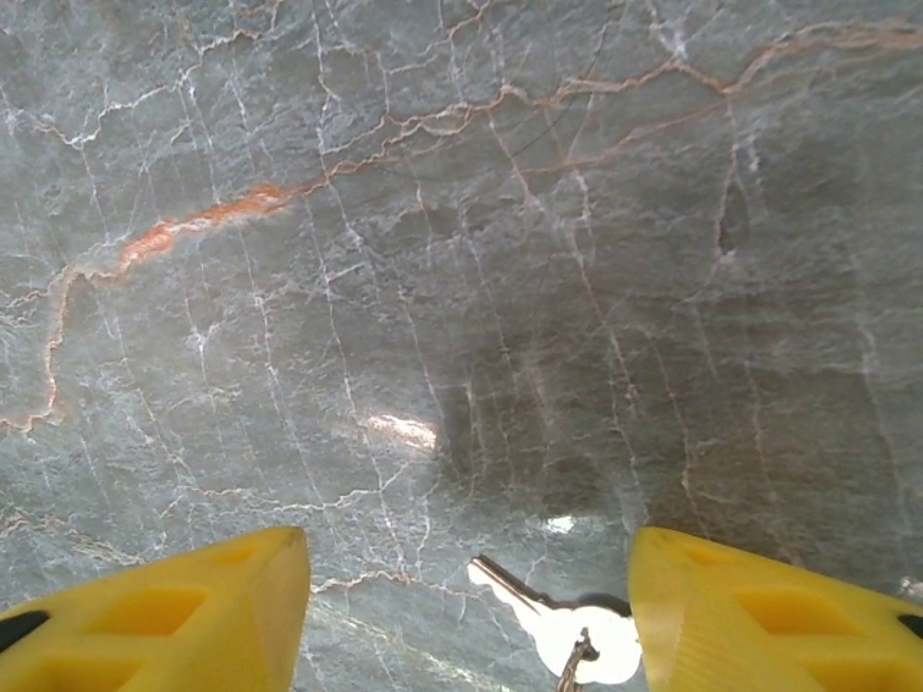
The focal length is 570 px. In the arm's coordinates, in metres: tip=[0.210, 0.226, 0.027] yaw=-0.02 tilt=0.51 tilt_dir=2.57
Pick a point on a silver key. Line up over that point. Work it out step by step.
Silver key: at (570, 624)
Spot straight below the gripper: (502, 515)
Gap right in the picture ≈ 0.013 m
Gap up in the picture ≈ -0.019 m
Picture right, in the arm's axes = (cos(yaw), sin(yaw)) = (cos(-0.02), sin(-0.02)) = (1.000, -0.020)
Picture up, in the arm's axes = (-sin(yaw), cos(yaw)) = (0.020, 1.000)
Move = gap right · picture right + gap up · picture up = 0.013 · (1.000, -0.020) + (-0.019) · (0.020, 1.000) = (0.013, -0.019) m
Target = tip + move = (0.210, 0.226) + (0.013, -0.019) = (0.223, 0.207) m
Length of the move = √(0.013² + (-0.019)²) = 0.023 m
Lined up before the move (within 0.02 m)? 0.023 ≥ 0.02, so no
